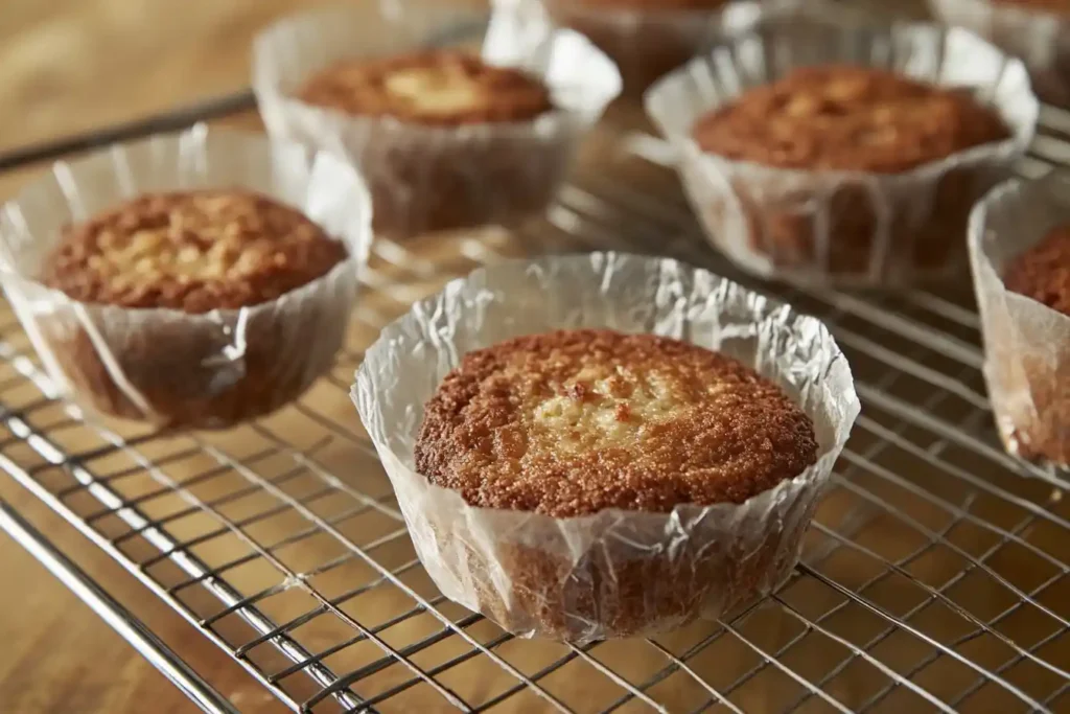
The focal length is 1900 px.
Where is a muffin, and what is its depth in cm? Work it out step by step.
Position in the image: (607, 442)
Edge pixels: (371, 434), (838, 451)
Size in pixels = √((838 − 371)² + (451 − 434)²) = 467 px
Actual size ≈ 7.2 cm
Distance from the camera = focal length × actual size / size in pixels = 1900 × 7.2 / 467 = 29.3 cm
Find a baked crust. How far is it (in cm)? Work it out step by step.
Position in the image: (608, 427)
Edge pixels: (425, 422), (813, 433)
Size in pixels = √((813 − 425)² + (433 − 422)²) = 388 px
Actual size ≈ 6.0 cm
Distance from the camera = focal length × actual size / size in pixels = 1900 × 6.0 / 388 = 29.4 cm
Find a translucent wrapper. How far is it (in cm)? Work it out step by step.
Position in the image: (602, 544)
Edge pixels: (370, 433), (833, 462)
Size in pixels = √((833 − 370)² + (462 − 433)²) = 464 px
Actual size ≈ 6.9 cm
Distance from the camera = focal length × actual size / size in pixels = 1900 × 6.9 / 464 = 28.3 cm
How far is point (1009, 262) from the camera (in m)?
0.333
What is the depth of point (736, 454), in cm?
28.6
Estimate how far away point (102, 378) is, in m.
0.328
